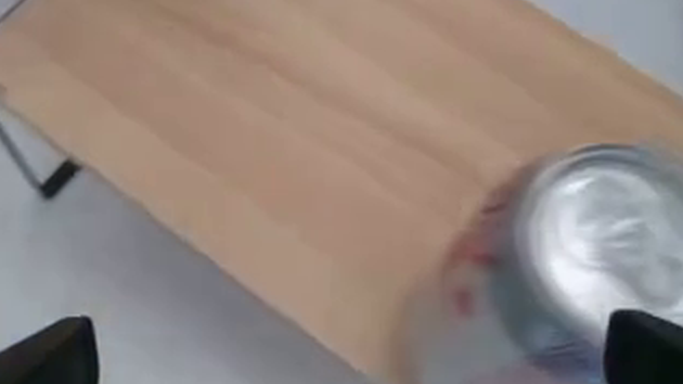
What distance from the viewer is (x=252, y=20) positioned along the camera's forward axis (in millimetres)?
335

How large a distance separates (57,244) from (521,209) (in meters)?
0.338

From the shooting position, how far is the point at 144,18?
32.8cm

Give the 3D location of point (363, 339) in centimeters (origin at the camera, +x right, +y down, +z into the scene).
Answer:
(0.8, 5.9, 28.1)

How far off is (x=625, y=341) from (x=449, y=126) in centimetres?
22.3

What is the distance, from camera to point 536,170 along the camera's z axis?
182 millimetres

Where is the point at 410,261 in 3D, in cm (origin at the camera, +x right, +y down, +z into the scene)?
(2.8, 2.9, 29.7)

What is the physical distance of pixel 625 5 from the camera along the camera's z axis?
1.828ft

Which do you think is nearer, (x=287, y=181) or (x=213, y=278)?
(x=287, y=181)

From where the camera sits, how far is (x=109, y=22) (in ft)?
1.063

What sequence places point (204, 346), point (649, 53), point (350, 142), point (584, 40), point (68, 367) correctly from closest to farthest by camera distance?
point (68, 367), point (350, 142), point (584, 40), point (204, 346), point (649, 53)

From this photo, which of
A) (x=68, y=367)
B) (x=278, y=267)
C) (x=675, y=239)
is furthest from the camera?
(x=278, y=267)

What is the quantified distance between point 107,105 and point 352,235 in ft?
0.400

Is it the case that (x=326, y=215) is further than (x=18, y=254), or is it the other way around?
(x=18, y=254)

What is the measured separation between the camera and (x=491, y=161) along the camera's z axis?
1.053 ft

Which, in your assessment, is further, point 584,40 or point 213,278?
point 213,278

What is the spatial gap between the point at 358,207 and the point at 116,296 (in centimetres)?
19.5

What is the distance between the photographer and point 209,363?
41.2 cm

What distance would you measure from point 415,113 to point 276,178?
0.233 feet

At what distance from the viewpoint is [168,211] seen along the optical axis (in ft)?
0.957

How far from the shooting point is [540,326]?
171 millimetres

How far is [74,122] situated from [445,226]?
6.55 inches

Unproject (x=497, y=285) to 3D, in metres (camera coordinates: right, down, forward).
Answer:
(0.039, 0.024, 0.180)
